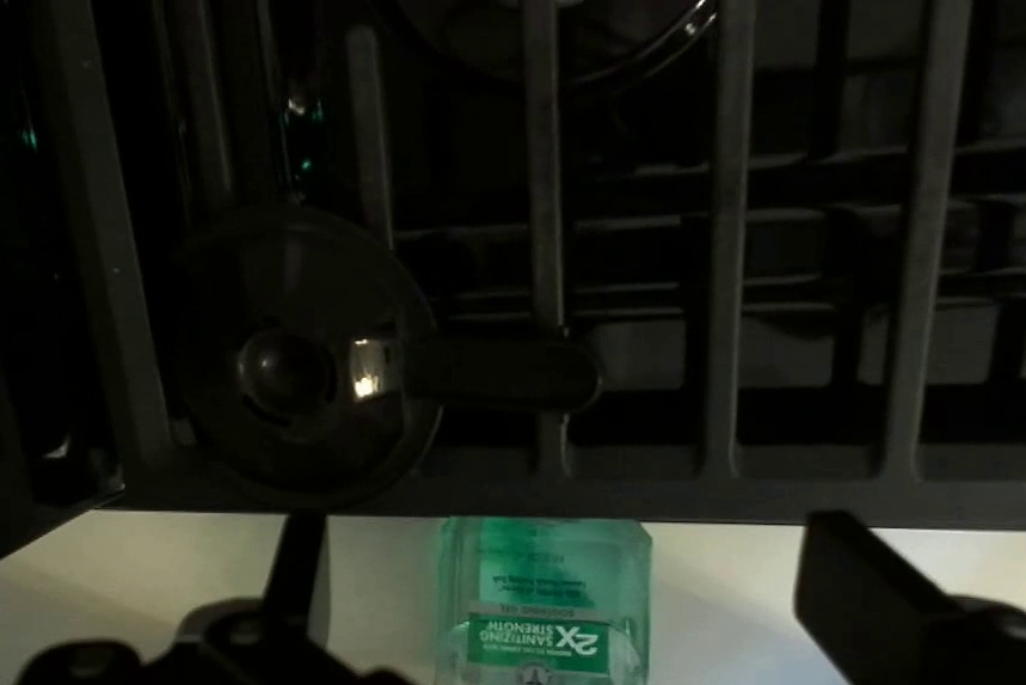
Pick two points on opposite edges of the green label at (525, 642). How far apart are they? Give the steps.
Real size ≈ 4.5 cm
Opposite edges: (468, 638), (607, 648)
Size in pixels = √((607 − 468)² + (648 − 638)²) = 139 px
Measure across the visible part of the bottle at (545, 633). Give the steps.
Real size ≈ 7.0 cm
Opposite edges: (437, 631), (647, 636)
Size in pixels = √((647 − 437)² + (636 − 631)²) = 210 px
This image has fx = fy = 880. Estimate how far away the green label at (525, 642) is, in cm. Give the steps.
Distance = focal length × real size ÷ size in pixels = 880 × 4.5 ÷ 139 = 28.5 cm
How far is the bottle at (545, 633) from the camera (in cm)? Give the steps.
Distance = focal length × real size ÷ size in pixels = 880 × 7.0 ÷ 210 = 29.3 cm
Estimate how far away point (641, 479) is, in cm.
28.0
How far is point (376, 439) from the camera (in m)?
0.288
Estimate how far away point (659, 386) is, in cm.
29.8
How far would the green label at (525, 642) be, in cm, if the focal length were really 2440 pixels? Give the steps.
Distance = focal length × real size ÷ size in pixels = 2440 × 4.5 ÷ 139 = 79.0 cm
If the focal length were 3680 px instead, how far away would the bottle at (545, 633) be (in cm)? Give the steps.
Distance = focal length × real size ÷ size in pixels = 3680 × 7.0 ÷ 210 = 122.7 cm
